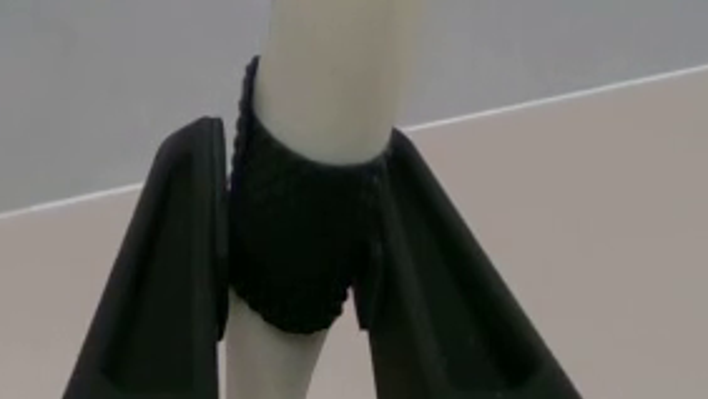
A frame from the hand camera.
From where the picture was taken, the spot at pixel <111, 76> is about 54.5 cm away.
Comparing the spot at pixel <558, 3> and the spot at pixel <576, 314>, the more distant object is the spot at pixel <558, 3>.
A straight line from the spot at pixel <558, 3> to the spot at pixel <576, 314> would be 29.1 cm long.
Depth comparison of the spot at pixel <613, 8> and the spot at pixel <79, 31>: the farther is the spot at pixel <613, 8>.
